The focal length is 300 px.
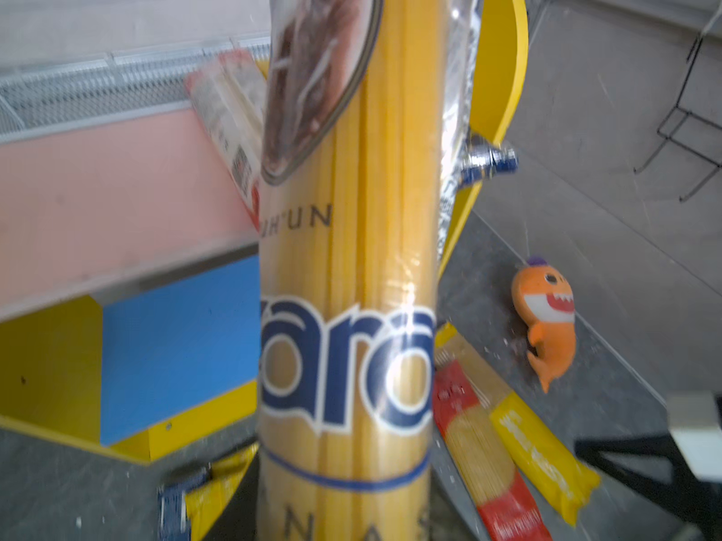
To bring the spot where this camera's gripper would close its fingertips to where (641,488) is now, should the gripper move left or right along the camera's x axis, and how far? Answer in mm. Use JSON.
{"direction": "right", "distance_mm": 231}

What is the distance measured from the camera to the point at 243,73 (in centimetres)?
27.7

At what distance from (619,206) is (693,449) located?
57.7 centimetres

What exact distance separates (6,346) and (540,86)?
921mm

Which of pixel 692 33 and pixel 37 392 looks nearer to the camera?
pixel 37 392

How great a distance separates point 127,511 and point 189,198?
1.583ft

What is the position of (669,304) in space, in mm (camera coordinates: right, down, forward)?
(570, 58, 605)

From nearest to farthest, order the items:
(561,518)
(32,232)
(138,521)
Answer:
(32,232) < (138,521) < (561,518)

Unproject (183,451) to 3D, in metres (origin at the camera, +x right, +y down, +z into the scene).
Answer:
(-0.292, 0.276, 0.489)

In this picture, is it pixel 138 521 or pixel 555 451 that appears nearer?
pixel 138 521

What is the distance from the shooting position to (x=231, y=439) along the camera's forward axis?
0.506m

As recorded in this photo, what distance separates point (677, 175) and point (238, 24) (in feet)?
2.339

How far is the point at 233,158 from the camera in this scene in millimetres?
216

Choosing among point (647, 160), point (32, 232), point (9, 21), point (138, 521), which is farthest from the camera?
point (647, 160)

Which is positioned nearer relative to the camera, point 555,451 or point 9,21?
point 9,21

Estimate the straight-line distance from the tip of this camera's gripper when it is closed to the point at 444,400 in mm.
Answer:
495

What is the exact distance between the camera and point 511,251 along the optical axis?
0.794 metres

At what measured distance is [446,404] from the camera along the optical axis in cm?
53.7

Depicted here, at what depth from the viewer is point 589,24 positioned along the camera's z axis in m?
0.545

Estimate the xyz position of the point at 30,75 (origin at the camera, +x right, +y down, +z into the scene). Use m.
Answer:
(-0.380, -0.208, 0.312)

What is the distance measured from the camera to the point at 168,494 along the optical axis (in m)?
0.433

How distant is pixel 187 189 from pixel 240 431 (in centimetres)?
41.9

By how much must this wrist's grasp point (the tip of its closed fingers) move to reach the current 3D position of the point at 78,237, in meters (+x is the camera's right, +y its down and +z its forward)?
(-0.206, -0.070, 0.117)

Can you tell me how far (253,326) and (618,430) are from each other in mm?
653

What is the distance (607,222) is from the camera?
2.106 feet

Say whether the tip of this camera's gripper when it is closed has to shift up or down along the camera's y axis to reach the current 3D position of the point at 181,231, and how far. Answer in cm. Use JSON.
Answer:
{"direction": "up", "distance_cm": 7.5}

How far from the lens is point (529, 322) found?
63.9cm
